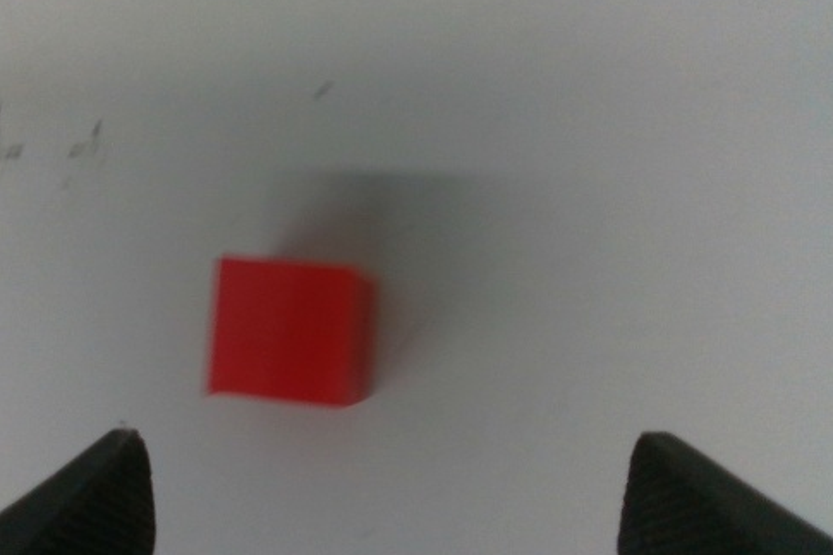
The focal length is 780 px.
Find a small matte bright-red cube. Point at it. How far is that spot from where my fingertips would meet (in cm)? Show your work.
Where the fingertips would meet: at (385, 492), depth: about 11.9 cm
Small matte bright-red cube: at (294, 304), depth: about 25.5 cm
Ahead = object depth - fingertip depth = 25.5 - 11.9 = 13.6 cm
Right of the fingertips: about -2.2 cm
Down from the fingertips: about -2.5 cm
Total distance = sqrt(ahead^2 + right^2 + down^2) = sqrt(13.6^2 + (-2.2)^2 + (-2.5)^2) = 14.0 cm
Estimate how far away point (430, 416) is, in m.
0.315
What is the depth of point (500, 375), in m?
0.311
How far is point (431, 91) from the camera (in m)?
0.324
